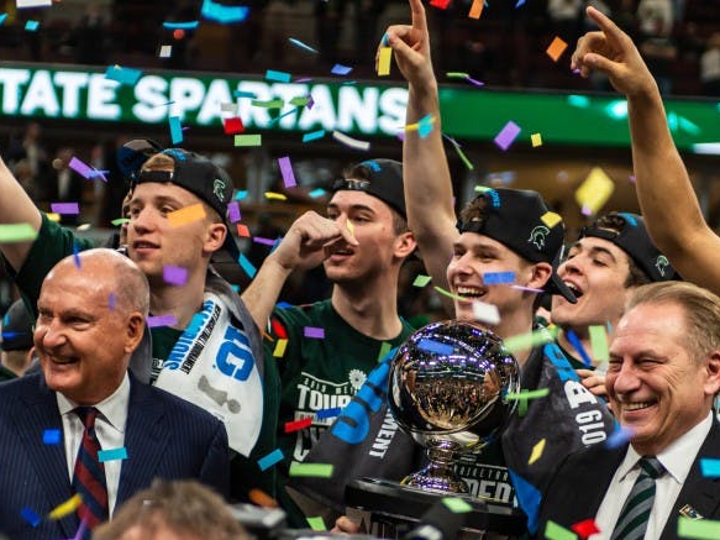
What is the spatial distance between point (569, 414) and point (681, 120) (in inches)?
407

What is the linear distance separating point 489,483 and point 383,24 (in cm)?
1147

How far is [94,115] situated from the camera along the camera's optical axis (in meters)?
13.6

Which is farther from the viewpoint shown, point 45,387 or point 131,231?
point 131,231

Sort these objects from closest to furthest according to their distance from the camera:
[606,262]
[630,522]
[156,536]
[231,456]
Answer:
[156,536] < [630,522] < [231,456] < [606,262]

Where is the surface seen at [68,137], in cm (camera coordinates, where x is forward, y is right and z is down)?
(1455, -266, -121)

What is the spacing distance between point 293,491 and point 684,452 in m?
0.99

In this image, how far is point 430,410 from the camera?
3.06 meters

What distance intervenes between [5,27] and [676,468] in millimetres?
11885

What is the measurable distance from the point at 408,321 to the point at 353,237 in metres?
0.54

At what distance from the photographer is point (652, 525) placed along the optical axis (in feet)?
9.69

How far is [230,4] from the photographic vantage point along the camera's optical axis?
49.2ft

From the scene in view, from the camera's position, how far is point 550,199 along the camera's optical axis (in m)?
14.4

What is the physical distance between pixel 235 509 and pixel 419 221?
7.07 ft

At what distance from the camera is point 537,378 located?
11.4 ft

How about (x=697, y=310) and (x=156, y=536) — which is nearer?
(x=156, y=536)

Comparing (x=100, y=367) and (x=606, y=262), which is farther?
(x=606, y=262)

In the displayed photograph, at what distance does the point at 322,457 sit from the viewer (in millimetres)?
3404

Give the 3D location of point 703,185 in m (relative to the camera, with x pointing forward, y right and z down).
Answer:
(14.84, 3.20, -0.78)

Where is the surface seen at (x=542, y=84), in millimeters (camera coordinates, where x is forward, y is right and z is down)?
(14148, 1624, -1646)

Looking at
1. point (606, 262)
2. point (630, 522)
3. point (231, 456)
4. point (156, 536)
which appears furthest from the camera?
point (606, 262)

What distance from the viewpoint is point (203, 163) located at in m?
4.03

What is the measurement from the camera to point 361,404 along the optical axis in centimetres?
348
